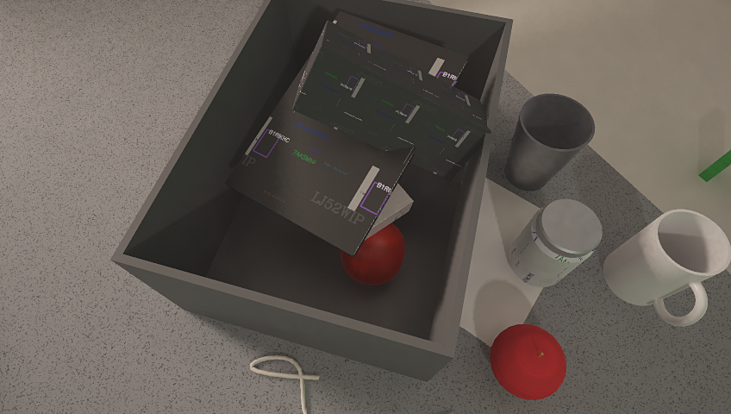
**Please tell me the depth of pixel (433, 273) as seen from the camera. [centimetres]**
Approx. 53.8cm.

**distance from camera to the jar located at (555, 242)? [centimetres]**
Approx. 43.9cm.

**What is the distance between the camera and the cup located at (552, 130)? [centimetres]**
Approx. 57.1cm.

